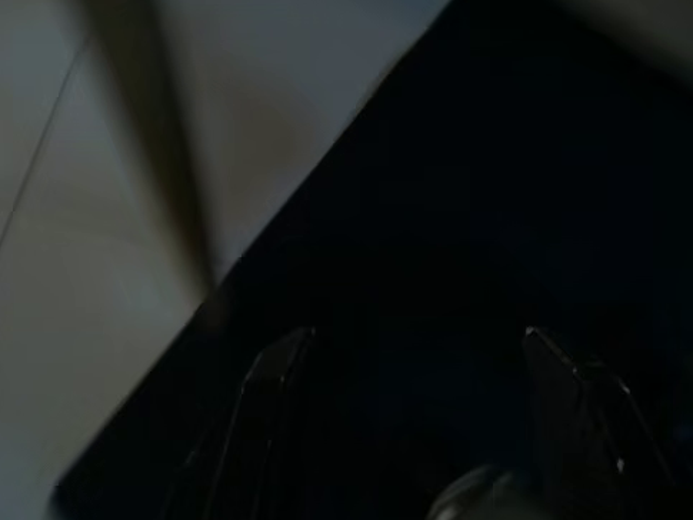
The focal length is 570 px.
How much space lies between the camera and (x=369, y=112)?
791 mm

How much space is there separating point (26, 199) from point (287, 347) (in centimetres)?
78.5

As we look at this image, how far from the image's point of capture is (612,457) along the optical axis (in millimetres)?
70

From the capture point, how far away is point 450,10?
0.828m

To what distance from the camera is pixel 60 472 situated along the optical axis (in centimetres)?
67.0

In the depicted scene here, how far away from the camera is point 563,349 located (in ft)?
0.308

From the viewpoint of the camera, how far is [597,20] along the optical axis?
0.829 metres

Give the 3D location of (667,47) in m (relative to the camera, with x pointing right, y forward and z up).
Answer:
(0.486, 0.824, 0.321)

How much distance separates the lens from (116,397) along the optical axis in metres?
0.690

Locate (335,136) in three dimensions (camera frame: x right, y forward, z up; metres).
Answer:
(-0.014, 0.784, 0.170)

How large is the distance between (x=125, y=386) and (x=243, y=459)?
684 mm

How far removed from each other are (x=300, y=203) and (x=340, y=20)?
0.955 ft

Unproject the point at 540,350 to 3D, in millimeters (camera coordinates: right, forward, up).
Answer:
(36, 101, -17)

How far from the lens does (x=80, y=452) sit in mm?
675

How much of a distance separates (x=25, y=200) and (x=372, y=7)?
55.2 centimetres

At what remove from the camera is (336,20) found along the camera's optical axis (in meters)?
0.833

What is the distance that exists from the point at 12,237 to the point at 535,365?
31.34 inches

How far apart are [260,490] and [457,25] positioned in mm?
860

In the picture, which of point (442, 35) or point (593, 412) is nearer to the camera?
point (593, 412)
